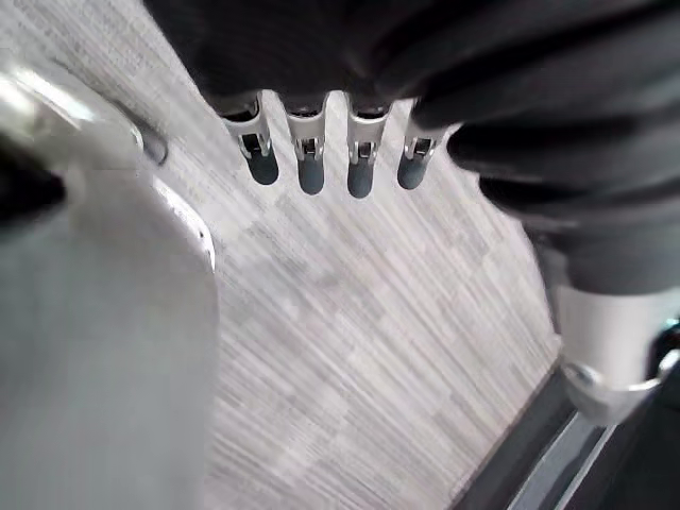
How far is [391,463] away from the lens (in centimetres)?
80.0

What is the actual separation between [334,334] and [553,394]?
0.680 meters

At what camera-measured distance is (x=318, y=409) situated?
696 mm

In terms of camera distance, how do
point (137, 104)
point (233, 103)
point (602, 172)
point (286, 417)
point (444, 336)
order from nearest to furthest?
1. point (602, 172)
2. point (233, 103)
3. point (137, 104)
4. point (286, 417)
5. point (444, 336)

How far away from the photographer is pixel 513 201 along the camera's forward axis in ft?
0.258

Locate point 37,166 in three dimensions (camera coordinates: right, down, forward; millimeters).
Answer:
(-163, -52, 166)

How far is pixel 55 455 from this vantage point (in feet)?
0.313

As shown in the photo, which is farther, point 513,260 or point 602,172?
point 513,260

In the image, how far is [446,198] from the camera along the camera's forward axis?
29.91 inches

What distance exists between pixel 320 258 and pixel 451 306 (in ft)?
1.225

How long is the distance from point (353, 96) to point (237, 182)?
0.518 metres

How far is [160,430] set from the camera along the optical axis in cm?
13.4

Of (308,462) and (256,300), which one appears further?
(308,462)

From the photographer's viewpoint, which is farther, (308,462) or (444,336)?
(444,336)

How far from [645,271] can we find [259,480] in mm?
764

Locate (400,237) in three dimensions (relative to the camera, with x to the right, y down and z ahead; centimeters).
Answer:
(11.3, -6.3, 72.2)

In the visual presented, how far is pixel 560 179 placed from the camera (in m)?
0.064

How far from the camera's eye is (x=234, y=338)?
1.964 feet

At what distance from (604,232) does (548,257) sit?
0.030 meters

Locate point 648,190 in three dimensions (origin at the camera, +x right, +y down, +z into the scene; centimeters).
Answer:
(5.7, -1.4, 6.1)

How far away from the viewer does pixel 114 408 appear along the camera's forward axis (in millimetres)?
117

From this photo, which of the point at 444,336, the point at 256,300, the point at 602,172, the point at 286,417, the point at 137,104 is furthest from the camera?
the point at 444,336

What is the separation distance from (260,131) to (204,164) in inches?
18.45
